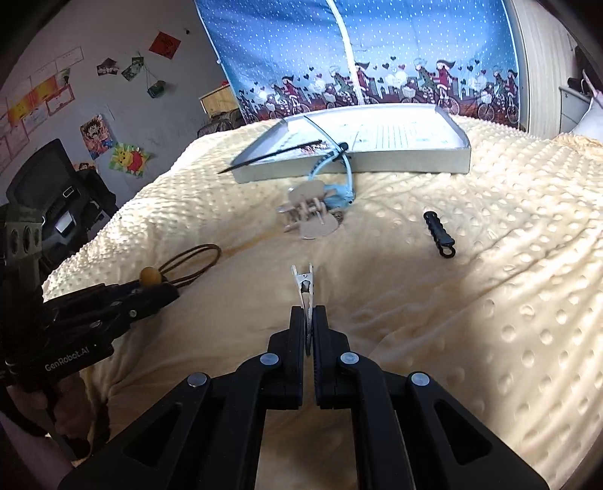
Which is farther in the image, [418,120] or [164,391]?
[418,120]

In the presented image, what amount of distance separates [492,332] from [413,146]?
290 millimetres

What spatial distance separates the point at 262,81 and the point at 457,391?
1.38 m

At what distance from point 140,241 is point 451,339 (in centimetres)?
34.4

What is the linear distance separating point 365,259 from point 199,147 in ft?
2.45

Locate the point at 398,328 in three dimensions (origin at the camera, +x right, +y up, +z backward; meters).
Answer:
(0.054, -0.042, -0.118)

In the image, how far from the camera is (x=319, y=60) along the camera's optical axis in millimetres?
775

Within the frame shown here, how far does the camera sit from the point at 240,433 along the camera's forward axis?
4.3 cm

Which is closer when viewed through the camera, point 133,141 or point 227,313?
point 227,313

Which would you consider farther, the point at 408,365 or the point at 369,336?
the point at 369,336

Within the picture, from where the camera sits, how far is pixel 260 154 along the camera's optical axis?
1.329 feet

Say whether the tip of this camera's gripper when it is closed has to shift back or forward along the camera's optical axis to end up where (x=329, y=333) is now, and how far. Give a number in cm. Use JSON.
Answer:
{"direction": "back", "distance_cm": 3.5}

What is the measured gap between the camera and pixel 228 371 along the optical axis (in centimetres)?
11.9

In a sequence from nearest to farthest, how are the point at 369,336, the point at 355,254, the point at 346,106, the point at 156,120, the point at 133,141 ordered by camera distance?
the point at 369,336, the point at 355,254, the point at 346,106, the point at 133,141, the point at 156,120

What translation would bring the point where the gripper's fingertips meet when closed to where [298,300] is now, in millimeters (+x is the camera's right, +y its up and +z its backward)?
(-4, 7, -19)

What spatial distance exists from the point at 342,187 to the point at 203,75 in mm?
2868

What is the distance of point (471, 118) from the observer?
315 mm

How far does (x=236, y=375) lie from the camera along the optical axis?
2.65 inches

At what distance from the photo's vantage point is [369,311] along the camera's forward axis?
5.22 inches

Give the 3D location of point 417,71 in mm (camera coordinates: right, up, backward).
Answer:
(464, 745, -630)

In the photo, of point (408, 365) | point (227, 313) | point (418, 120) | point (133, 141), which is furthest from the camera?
point (133, 141)

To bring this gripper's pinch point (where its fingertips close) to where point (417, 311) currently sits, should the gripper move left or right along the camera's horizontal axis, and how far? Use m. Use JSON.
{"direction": "right", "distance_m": 0.066}

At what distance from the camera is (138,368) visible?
0.12m

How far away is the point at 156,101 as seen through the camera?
5.218 feet

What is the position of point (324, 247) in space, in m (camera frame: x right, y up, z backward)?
(0.017, 0.005, -0.185)

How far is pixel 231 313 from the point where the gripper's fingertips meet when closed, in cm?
5.3

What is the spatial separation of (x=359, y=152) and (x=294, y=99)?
1.02 meters
